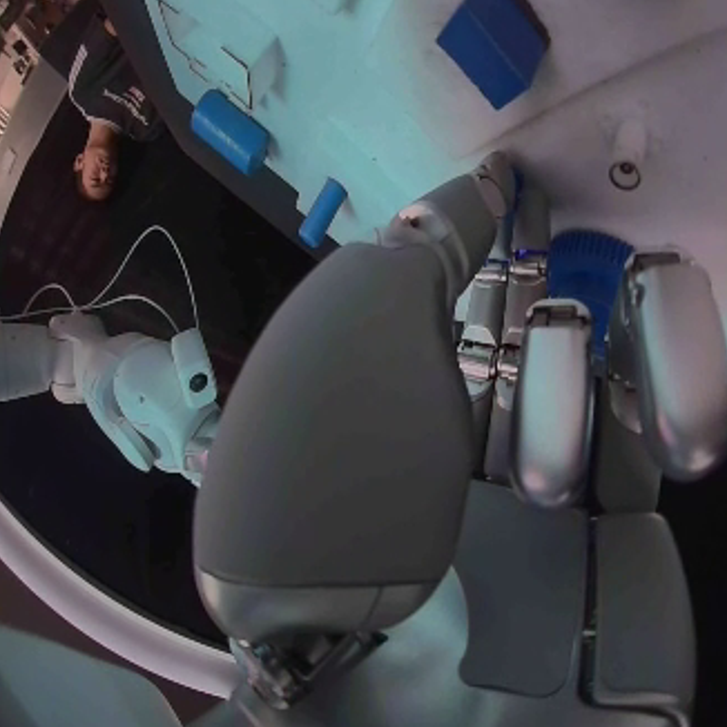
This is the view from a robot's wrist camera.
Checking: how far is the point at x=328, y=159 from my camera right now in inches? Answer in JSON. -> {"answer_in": 7.4}
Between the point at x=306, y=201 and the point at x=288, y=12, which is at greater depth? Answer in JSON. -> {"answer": "point at x=306, y=201"}
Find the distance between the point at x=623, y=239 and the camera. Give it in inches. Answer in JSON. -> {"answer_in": 3.6}
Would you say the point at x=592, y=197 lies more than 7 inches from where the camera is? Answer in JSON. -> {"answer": false}
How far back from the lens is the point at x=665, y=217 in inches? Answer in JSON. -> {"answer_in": 2.6}
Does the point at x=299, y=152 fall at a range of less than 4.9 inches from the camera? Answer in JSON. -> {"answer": false}
